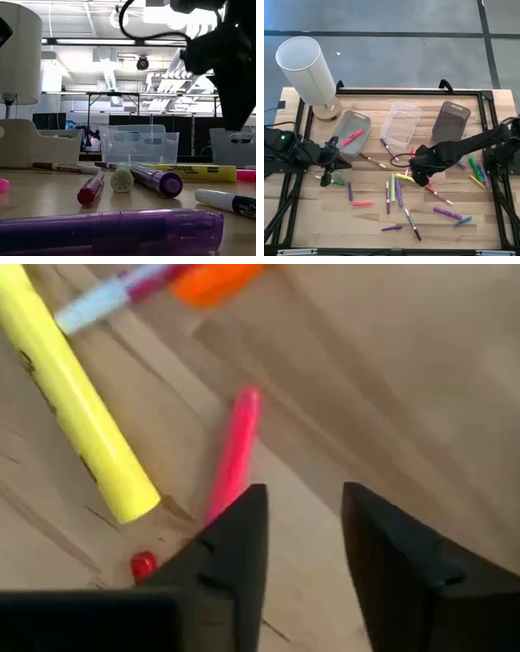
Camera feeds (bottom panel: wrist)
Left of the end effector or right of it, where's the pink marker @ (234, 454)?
Left

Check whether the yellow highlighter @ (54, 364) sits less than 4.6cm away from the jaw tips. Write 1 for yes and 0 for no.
0

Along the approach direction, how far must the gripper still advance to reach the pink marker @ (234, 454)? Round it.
Approximately 6cm

